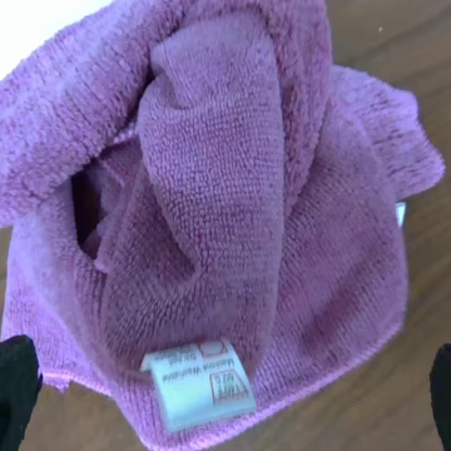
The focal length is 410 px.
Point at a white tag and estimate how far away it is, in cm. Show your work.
Location: (201, 380)
Edge pixels: (158, 393), (243, 371)
Span in pixels = sqrt((243 - 158)**2 + (393 - 371)**2) = 88 px
True span ~ 2.0 cm
Distance from the camera = focal length * true span / span in pixels = 410 * 2.0 / 88 = 9.3 cm
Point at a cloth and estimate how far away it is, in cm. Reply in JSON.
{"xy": [194, 162], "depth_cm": 11.5}
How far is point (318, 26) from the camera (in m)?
0.147
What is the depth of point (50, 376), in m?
0.186
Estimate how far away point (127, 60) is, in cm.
14.4
